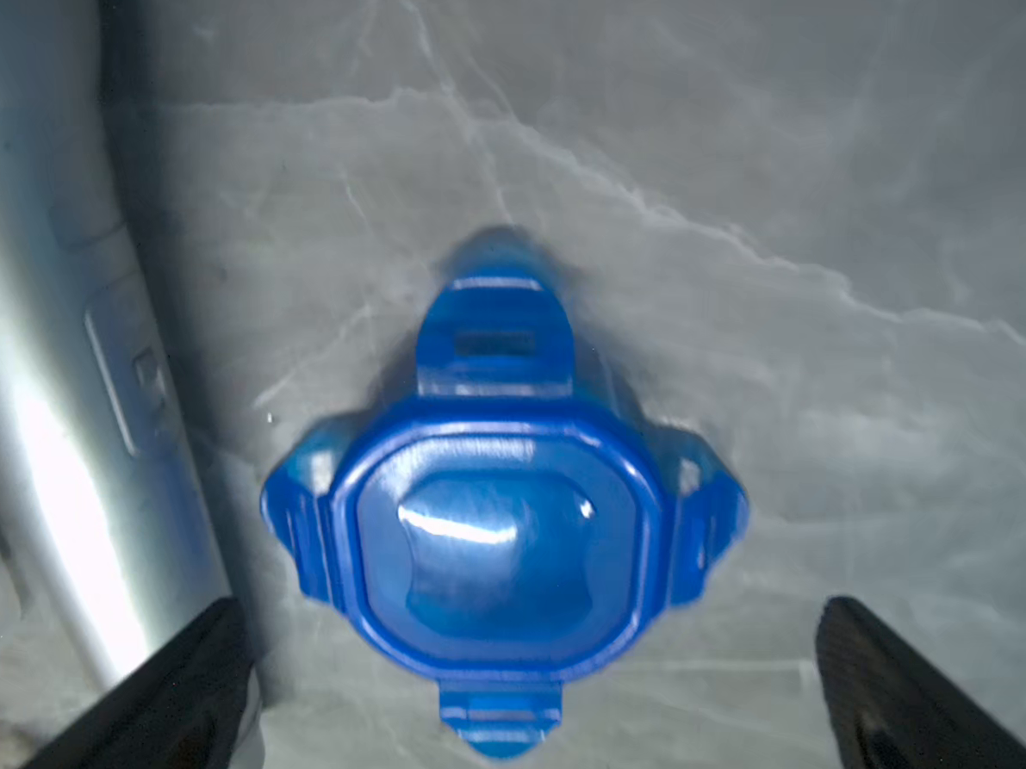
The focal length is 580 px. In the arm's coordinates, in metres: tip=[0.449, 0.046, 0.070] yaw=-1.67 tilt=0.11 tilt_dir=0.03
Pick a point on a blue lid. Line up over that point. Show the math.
Blue lid: at (490, 524)
Where the gripper would land: (538, 470)
Offset right in the image ≈ -0.011 m
Offset up in the image ≈ -0.016 m
Image right, in the arm's axes = (cos(yaw), sin(yaw)) = (cos(-1.67), sin(-1.67)) = (-0.099, -0.995)
Image up, in the arm's axes = (-sin(yaw), cos(yaw)) = (0.995, -0.099)
Move = offset right * image right + offset up * image up = -0.011 * (-0.099, -0.995) + (-0.016) * (0.995, -0.099) = (-0.015, 0.013) m
Goal = tip + move = (0.449, 0.046) + (-0.015, 0.013) = (0.434, 0.059) m
Length of the move = sqrt((-0.015)^2 + 0.013^2) = 0.01985 m
Already lined up (within 0.02 m)? 0.01985 < 0.02, so yes
